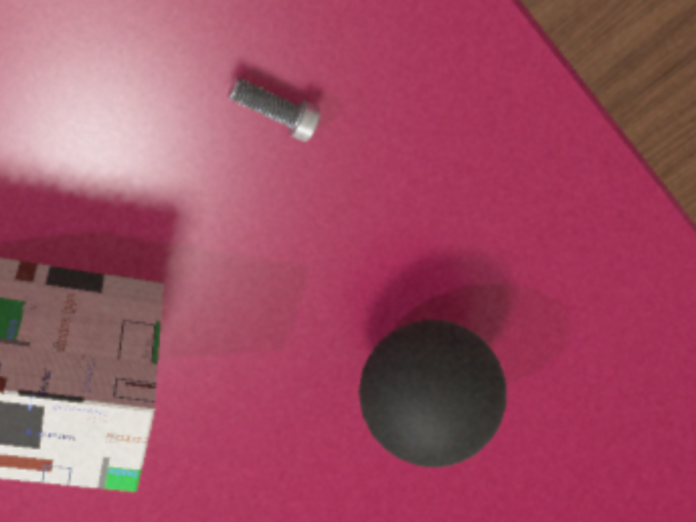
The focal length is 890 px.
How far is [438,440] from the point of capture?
1.046 ft

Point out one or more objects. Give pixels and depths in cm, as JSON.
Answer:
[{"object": "ball", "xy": [433, 393], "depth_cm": 31.6}, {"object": "bolt", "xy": [278, 108], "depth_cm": 28.8}, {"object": "box", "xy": [31, 375], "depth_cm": 27.5}]

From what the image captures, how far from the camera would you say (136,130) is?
297mm

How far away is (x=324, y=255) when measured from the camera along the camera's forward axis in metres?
0.335

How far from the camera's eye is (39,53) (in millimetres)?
278

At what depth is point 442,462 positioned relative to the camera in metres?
0.328

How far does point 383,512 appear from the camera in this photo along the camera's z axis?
42.7 cm

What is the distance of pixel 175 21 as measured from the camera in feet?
0.911

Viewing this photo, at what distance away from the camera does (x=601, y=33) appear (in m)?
0.958
